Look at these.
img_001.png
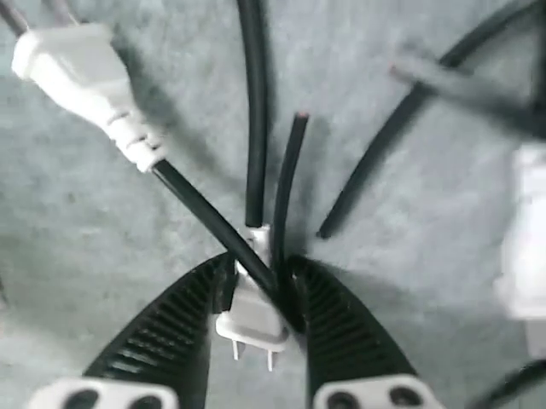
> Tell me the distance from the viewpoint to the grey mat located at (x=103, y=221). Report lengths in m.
0.138 m
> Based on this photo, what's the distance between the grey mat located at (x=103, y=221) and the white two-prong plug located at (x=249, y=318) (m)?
0.065 m
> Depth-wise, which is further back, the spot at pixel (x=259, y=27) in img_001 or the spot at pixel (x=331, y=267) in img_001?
The spot at pixel (x=331, y=267) in img_001
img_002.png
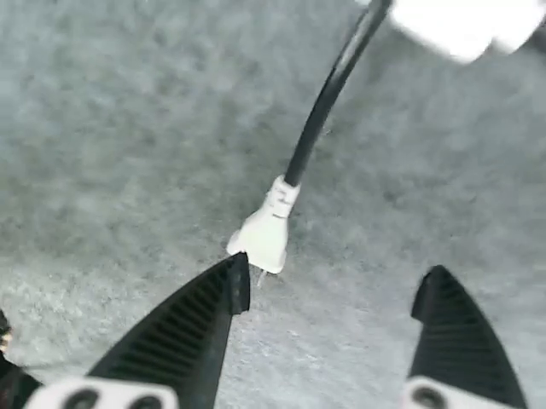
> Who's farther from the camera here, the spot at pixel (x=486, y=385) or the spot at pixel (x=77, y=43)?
The spot at pixel (x=77, y=43)
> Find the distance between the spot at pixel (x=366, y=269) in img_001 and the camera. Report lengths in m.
0.108 m
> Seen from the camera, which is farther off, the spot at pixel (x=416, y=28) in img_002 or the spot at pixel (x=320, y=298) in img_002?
The spot at pixel (x=320, y=298) in img_002
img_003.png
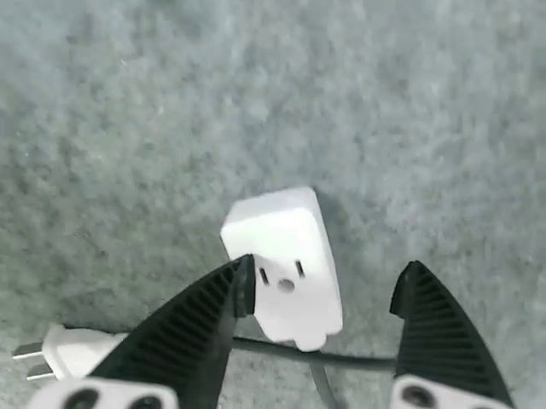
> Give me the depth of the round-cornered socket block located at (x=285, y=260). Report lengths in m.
0.123 m
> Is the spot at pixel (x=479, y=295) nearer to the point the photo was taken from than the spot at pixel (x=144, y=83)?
No
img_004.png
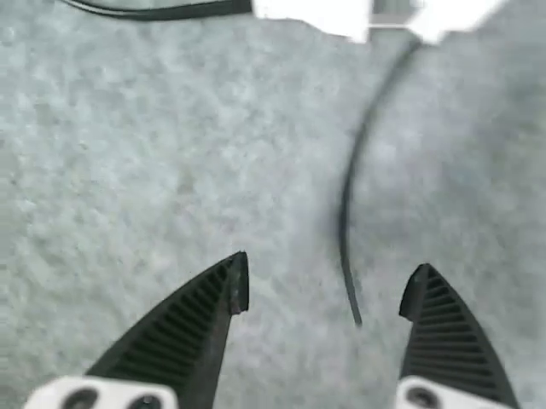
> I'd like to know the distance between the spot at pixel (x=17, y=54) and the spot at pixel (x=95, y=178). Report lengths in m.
0.052 m
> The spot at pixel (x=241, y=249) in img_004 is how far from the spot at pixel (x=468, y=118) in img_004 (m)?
0.111 m
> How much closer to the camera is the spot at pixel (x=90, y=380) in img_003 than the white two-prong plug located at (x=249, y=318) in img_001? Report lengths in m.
0.044 m
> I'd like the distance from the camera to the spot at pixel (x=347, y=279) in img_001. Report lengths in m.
0.112 m
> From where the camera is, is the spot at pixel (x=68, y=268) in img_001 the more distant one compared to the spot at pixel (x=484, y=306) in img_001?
Yes
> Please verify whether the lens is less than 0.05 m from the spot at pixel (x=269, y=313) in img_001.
No
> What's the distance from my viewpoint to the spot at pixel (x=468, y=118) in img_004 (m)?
0.159 m
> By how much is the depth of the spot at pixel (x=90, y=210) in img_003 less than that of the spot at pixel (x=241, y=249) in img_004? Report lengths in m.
0.042 m
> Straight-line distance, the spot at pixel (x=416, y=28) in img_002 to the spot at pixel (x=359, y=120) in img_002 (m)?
0.034 m
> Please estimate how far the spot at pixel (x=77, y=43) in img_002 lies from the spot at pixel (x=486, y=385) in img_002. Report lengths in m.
0.165 m
